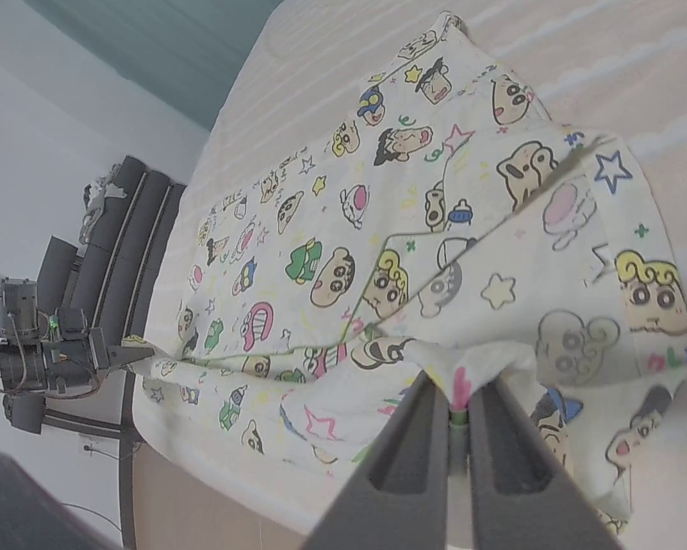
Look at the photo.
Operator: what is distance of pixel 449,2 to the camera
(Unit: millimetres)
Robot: ~308mm
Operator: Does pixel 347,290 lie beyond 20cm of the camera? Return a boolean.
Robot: True
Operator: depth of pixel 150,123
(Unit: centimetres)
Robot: ~206.0cm
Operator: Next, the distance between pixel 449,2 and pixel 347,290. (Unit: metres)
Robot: ~0.367m
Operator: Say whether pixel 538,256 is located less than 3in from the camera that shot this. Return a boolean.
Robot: False
